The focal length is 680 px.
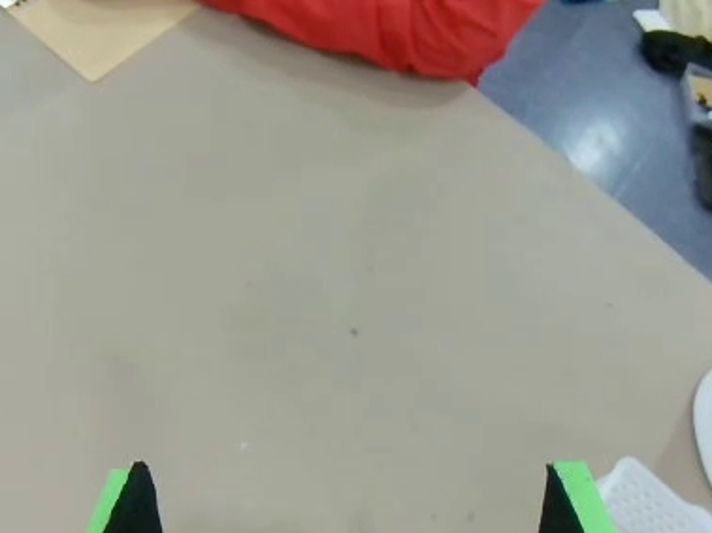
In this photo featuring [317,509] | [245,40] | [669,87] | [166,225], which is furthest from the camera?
[669,87]

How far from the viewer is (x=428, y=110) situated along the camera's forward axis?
580 millimetres

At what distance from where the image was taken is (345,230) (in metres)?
0.517

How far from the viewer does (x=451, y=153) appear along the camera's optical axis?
0.564 metres

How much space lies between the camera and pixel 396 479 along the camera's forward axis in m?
0.445

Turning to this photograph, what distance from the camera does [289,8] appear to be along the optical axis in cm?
54.8

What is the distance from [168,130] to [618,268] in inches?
15.25

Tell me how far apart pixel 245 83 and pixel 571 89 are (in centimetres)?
151.7

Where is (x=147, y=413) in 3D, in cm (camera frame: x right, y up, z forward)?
(-13.9, -9.7, 43.5)

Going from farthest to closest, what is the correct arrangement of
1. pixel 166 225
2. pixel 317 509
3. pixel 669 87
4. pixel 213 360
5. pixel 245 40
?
pixel 669 87, pixel 245 40, pixel 166 225, pixel 213 360, pixel 317 509

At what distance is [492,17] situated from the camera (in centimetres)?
53.7

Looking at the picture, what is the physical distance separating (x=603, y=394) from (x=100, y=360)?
371 mm

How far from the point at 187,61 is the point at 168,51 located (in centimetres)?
2.1

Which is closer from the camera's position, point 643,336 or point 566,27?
point 643,336

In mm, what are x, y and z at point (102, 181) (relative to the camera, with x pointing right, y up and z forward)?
(-195, 66, 500)

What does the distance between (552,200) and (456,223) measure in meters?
0.094

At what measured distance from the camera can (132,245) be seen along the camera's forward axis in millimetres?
482

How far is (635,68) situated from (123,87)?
1830mm

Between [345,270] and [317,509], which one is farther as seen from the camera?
[345,270]

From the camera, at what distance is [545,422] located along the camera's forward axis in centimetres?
47.9

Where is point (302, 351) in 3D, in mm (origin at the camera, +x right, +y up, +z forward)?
(-37, -59, 472)

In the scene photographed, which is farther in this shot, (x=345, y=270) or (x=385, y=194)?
(x=385, y=194)

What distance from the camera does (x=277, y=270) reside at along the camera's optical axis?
494 millimetres
